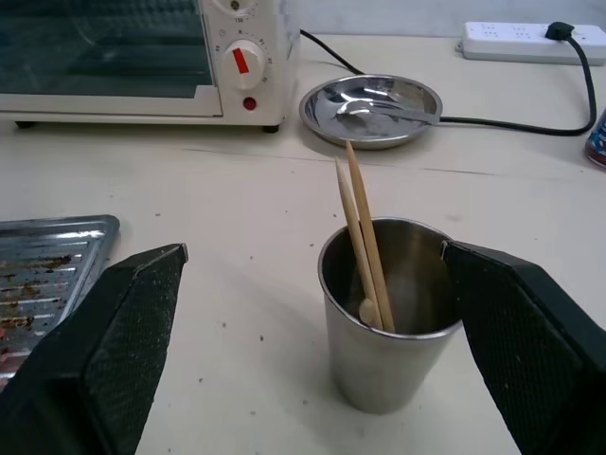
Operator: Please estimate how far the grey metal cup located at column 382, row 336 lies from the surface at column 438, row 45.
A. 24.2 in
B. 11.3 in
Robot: A. 24.2 in
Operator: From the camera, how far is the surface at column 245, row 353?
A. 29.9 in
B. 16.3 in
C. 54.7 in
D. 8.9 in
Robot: D. 8.9 in
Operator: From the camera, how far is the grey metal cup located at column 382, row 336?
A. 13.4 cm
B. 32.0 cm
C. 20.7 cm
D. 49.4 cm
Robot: A. 13.4 cm
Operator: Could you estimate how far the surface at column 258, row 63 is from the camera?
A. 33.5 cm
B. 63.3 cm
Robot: A. 33.5 cm
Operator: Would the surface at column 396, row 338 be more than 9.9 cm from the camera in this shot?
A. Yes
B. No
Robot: A. Yes
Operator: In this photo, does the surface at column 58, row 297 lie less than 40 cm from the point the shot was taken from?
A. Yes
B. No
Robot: A. Yes
